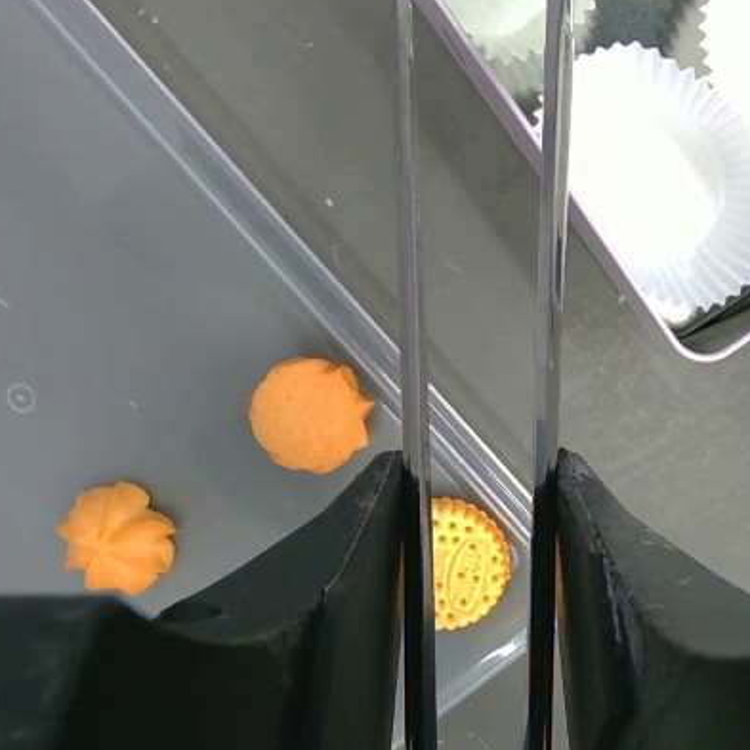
Answer: to be horizontally centred in the photo, the tray at <81, 289> moves right.
The direction the orange flower-shaped cookie at <119, 541> must move sideways to be horizontally centred in the image is right.
Toward the tray at <81, 289>, the orange flower-shaped cookie at <119, 541> must move in the image in this vertical direction: up.
